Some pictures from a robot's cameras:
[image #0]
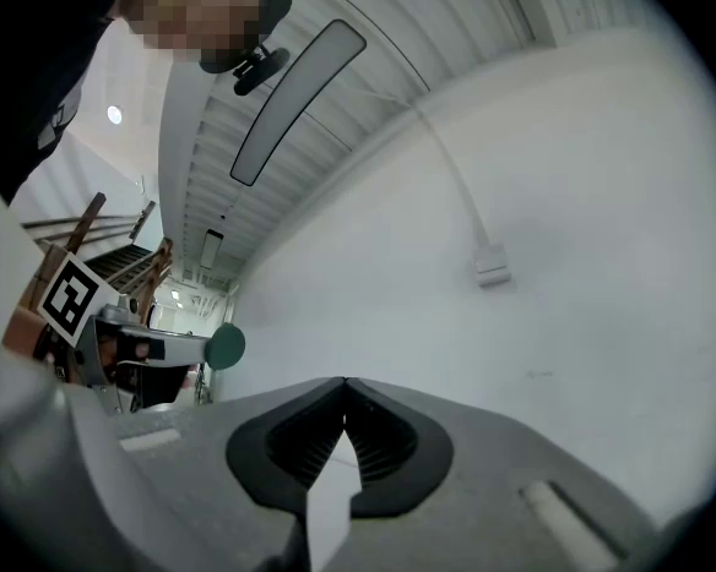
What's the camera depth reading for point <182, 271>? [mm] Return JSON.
{"estimate_mm": 2943}

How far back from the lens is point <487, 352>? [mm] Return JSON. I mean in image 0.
{"estimate_mm": 373}

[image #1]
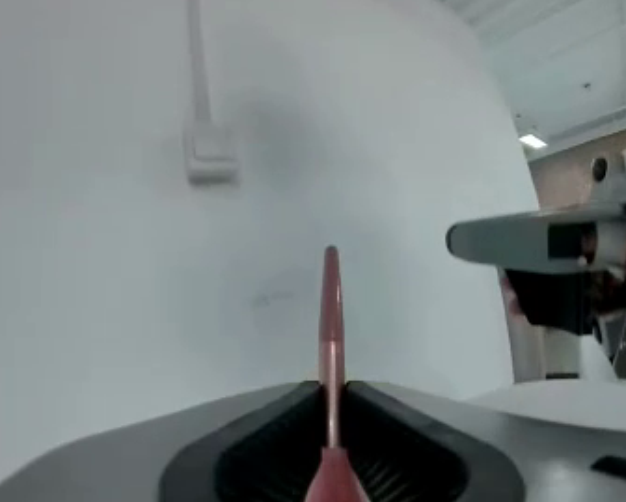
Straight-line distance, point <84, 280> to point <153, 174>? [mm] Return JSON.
{"estimate_mm": 196}

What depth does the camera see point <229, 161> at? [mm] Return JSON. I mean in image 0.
{"estimate_mm": 1245}

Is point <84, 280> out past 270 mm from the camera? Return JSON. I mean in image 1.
{"estimate": true}

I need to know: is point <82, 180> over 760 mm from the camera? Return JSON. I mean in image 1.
{"estimate": false}

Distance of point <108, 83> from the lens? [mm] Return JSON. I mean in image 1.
{"estimate_mm": 391}

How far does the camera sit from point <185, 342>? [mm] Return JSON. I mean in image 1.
{"estimate_mm": 413}

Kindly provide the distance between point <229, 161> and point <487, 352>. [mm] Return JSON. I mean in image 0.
{"estimate_mm": 2096}

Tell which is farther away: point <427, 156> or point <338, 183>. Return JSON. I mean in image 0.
{"estimate": "point <338, 183>"}

